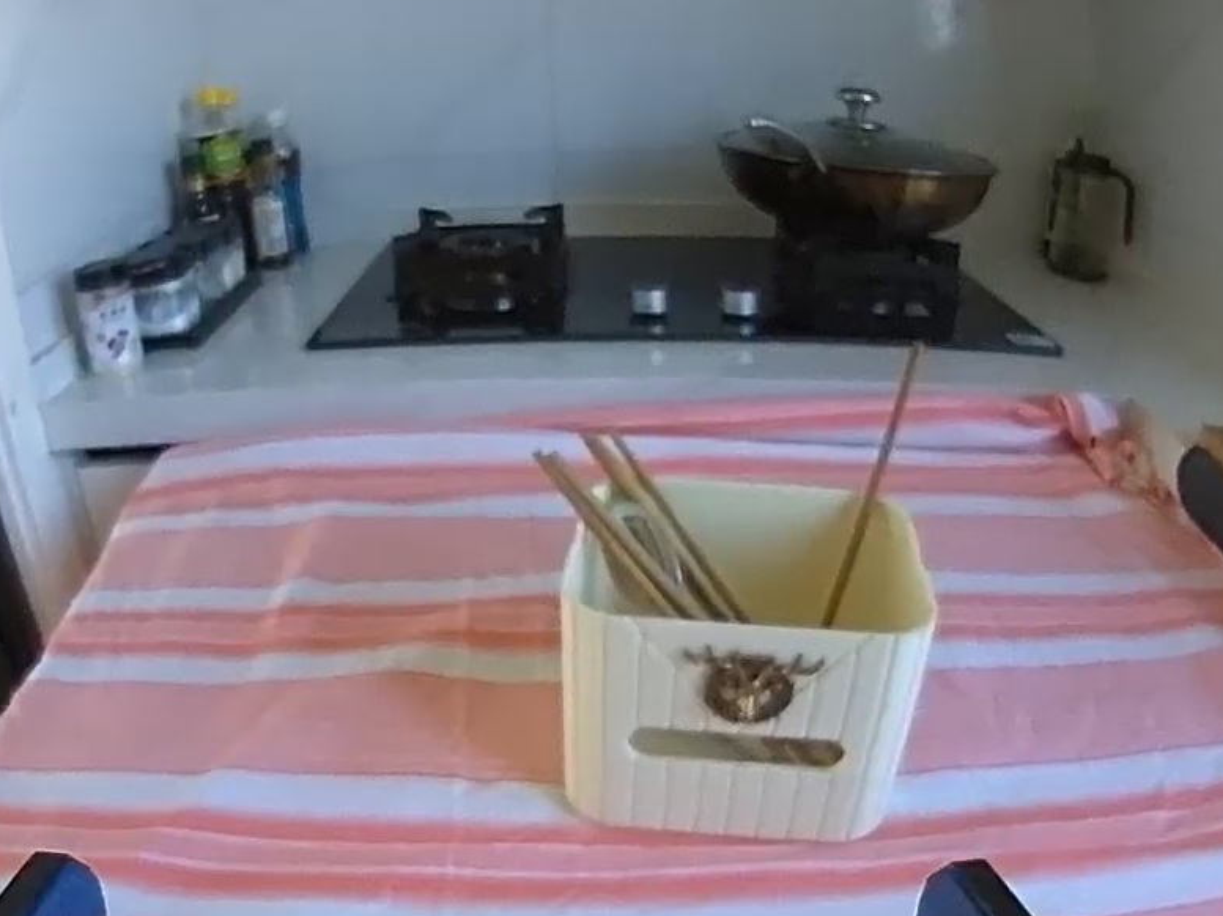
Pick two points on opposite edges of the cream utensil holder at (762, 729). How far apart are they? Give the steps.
True size ~ 15.3 cm
Edge pixels: (562, 647), (923, 673)
Size in pixels = sqrt((923 - 562)**2 + (673 - 647)**2) = 362 px
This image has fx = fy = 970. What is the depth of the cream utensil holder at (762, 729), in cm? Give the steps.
Depth = focal length * true size / size in pixels = 970 * 15.3 / 362 = 41.0 cm
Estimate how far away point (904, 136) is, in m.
0.919
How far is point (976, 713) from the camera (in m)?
0.496
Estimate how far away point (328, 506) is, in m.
0.736
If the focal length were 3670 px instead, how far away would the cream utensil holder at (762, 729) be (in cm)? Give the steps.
Depth = focal length * true size / size in pixels = 3670 * 15.3 / 362 = 155.1 cm
